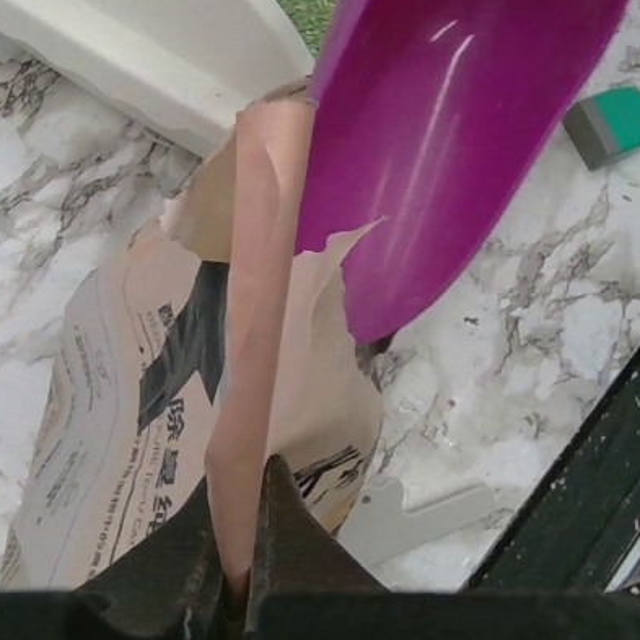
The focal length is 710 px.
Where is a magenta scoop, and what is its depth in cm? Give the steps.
Location: (455, 65)
Endpoints: (321, 52), (522, 179)
Size in pixels = √((522 − 321)² + (179 − 52)²) = 238 px
True size ≈ 5.7 cm
Depth = focal length × true size / size in pixels = 710 × 5.7 / 238 = 17.0 cm
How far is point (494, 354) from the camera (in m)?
0.43
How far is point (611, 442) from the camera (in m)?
0.43
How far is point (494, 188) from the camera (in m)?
0.17
